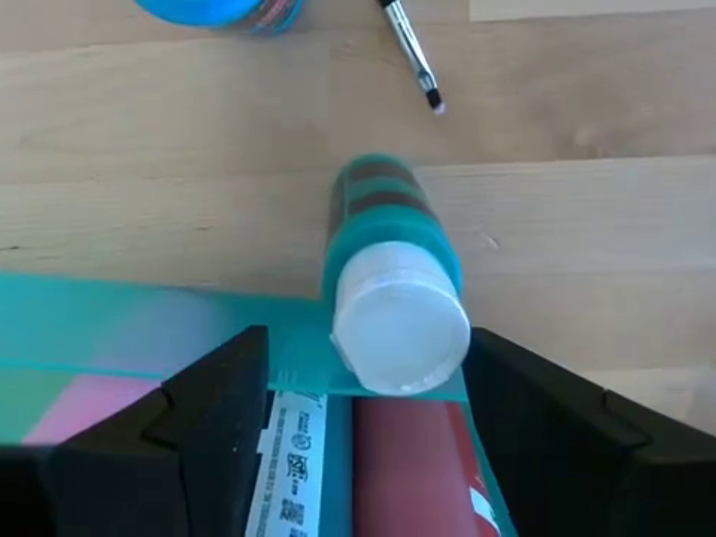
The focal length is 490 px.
**Estimate the camera's range to the teal paint bottle at (393, 266).**
9.2 centimeters

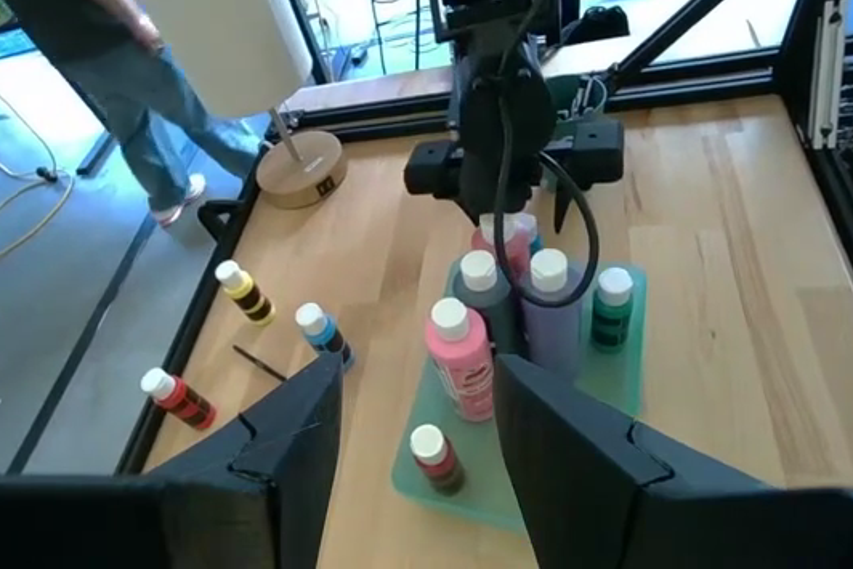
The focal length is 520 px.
**Estimate the camera's range to the purple bottle at (550, 322).**
41.8 centimeters

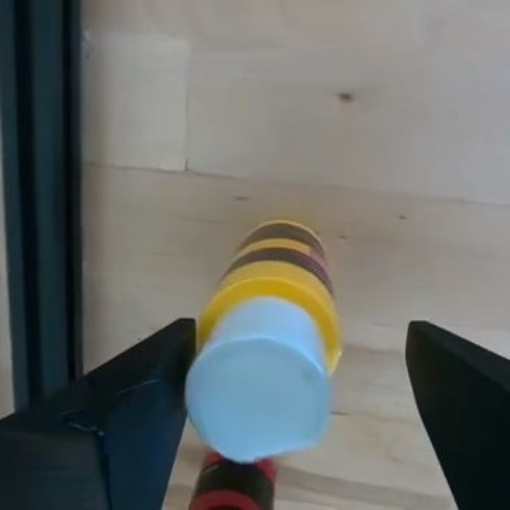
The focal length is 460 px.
**Estimate the camera's range to the yellow paint bottle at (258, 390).**
8.3 centimeters

